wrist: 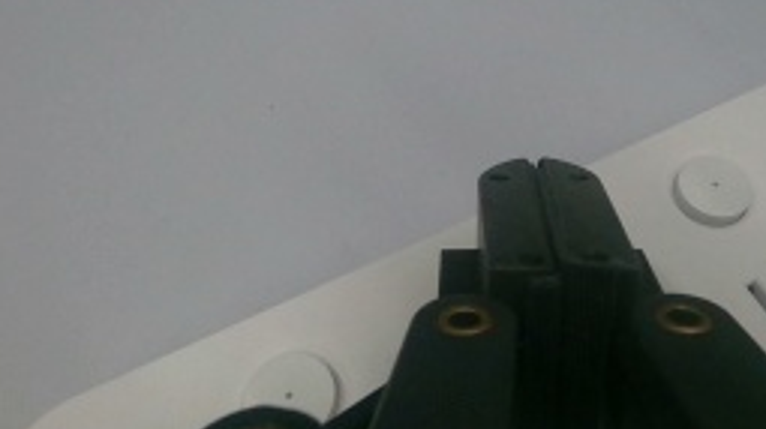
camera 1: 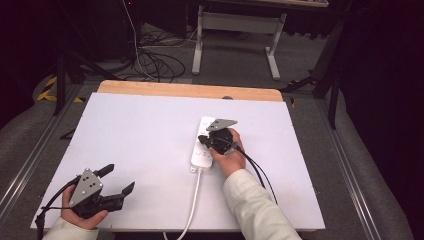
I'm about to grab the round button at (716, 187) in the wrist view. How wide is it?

1.5 cm

